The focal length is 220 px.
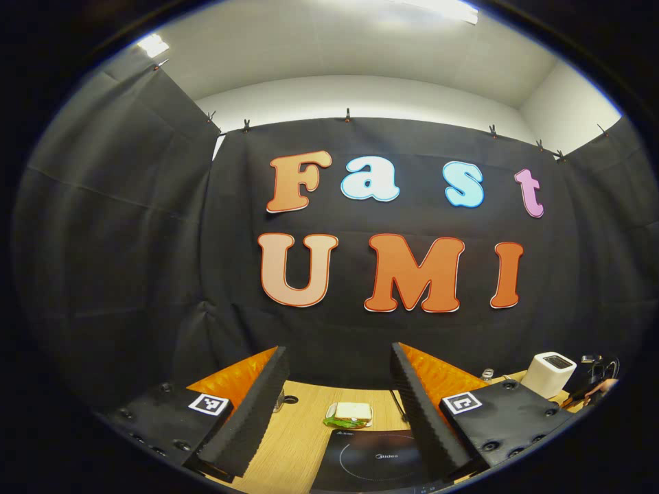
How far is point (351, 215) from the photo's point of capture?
28.78 inches

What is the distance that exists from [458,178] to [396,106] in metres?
1.003

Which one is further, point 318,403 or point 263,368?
point 318,403

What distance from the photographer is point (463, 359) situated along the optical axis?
0.594 metres

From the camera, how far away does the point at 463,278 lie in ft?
2.087

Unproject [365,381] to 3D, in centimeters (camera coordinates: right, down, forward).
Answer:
(13.1, 56.2, 66.3)

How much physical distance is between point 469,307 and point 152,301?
1054 mm

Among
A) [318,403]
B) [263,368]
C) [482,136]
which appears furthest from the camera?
[482,136]

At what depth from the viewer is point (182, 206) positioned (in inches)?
27.43

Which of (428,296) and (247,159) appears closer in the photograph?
(428,296)

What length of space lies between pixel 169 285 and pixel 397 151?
0.993 meters

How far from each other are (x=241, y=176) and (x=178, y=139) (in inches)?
13.79

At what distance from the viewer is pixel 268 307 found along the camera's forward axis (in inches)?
29.84

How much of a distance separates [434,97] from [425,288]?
163.2 centimetres

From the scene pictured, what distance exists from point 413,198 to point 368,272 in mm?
325

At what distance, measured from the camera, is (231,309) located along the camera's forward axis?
77.5cm

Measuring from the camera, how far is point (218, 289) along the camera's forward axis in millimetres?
781

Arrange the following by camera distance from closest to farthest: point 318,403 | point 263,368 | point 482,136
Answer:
point 263,368 < point 318,403 < point 482,136

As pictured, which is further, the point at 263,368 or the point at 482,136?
the point at 482,136

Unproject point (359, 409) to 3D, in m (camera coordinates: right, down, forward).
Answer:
(0.082, 0.520, 0.455)

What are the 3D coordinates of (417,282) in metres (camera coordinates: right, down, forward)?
(0.287, 0.130, 0.666)

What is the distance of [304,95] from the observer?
1.373 m

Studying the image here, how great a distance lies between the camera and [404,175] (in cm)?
71.5
